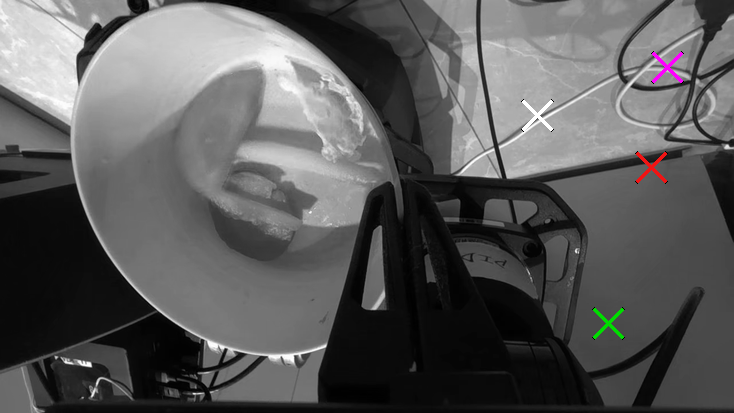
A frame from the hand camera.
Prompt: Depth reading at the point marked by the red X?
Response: 743 mm

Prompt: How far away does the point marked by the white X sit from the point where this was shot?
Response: 705 mm

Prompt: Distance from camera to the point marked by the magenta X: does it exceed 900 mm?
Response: no

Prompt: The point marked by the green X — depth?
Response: 624 mm

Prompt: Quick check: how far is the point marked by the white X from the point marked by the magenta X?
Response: 201 mm

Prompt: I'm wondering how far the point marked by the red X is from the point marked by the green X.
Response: 346 mm

